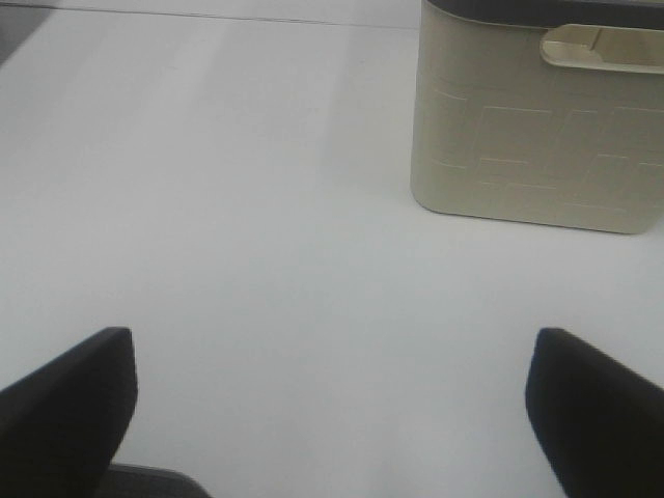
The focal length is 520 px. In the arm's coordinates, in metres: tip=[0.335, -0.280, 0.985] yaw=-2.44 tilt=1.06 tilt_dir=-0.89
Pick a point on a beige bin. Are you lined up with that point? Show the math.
Beige bin: pixel (541, 134)
Going straight down, the gripper lands: below the picture
Offset right in the picture ≈ 0.159 m
Offset up in the picture ≈ 0.239 m
Picture right, in the arm's axes = (cos(yaw), sin(yaw)) = (cos(-2.44), sin(-2.44)) = (-0.764, -0.645)
Picture up, in the arm's axes = (-sin(yaw), cos(yaw)) = (0.645, -0.764)
Move = offset right * picture right + offset up * picture up = 0.159 * (-0.764, -0.645) + 0.239 * (0.645, -0.764) = (0.033, -0.285) m
Target = tip + move = (0.335, -0.280) + (0.033, -0.285) = (0.368, -0.565) m
Distance to move = sqrt(0.033^2 + (-0.285)^2) = 0.287 m
Lined up (within 0.02 m)? 0.287 >= 0.02, so no
